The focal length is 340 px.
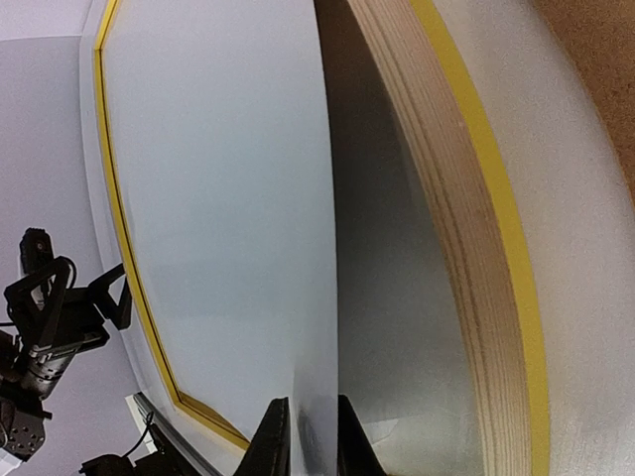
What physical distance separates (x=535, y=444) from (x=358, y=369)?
73 mm

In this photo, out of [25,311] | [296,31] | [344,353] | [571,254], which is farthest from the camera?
[25,311]

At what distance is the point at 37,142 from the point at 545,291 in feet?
2.336

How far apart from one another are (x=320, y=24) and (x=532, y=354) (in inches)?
4.75

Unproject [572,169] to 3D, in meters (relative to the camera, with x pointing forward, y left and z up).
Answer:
(0.062, -0.061, 0.016)

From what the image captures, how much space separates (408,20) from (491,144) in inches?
1.56

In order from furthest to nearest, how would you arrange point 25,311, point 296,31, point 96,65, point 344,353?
point 96,65
point 25,311
point 344,353
point 296,31

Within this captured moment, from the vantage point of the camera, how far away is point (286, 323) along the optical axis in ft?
0.466

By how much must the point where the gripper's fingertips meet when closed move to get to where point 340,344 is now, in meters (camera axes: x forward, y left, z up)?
(0.039, -0.013, 0.010)

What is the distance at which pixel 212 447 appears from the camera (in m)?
0.308

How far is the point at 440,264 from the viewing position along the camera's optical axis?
94mm

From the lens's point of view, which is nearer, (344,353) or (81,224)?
(344,353)

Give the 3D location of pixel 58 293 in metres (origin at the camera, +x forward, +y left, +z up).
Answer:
(0.226, 0.207, -0.045)

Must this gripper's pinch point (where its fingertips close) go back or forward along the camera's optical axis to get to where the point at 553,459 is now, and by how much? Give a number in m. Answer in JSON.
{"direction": "back", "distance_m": 0.021}

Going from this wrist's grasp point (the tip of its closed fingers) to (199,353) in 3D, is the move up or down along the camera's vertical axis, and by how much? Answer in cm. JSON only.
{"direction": "down", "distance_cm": 3.1}

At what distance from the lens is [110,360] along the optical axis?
1.768 feet

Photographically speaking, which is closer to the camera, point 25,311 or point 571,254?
point 571,254

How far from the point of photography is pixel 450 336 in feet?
0.314

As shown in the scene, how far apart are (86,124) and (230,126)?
1.654ft

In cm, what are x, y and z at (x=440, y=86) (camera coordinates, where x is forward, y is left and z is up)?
(7.5, -3.2, 3.8)

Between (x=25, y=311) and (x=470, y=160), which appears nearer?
(x=470, y=160)

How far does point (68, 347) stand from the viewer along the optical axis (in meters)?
0.262

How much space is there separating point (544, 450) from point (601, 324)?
0.148ft

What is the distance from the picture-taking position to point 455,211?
3.13 inches

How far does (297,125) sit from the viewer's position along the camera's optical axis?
114 millimetres

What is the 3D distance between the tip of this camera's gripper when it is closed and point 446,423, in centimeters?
5.1

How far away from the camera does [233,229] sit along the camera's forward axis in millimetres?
159
